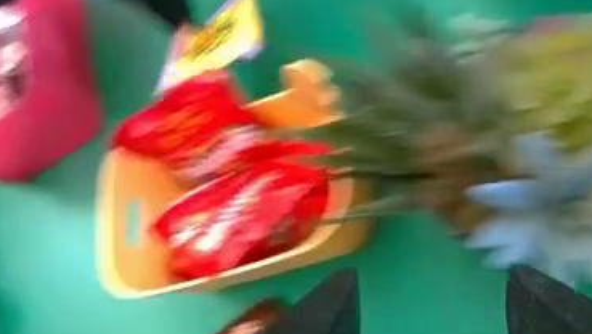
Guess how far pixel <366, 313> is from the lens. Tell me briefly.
From the lens, pixel <366, 313> is about 279 mm away.
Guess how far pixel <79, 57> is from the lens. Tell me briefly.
From the lens, pixel <79, 57> is about 465 mm away.
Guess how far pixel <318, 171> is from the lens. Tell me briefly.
From the lens, pixel <318, 171> is about 293 mm away.
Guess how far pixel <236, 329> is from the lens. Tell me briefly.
From the lens, pixel <236, 329> is about 299 mm away.
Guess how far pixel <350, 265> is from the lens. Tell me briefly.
From the lens, pixel <350, 265> is about 294 mm away.
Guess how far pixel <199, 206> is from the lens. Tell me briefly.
From the lens, pixel <199, 206> is about 336 mm away.
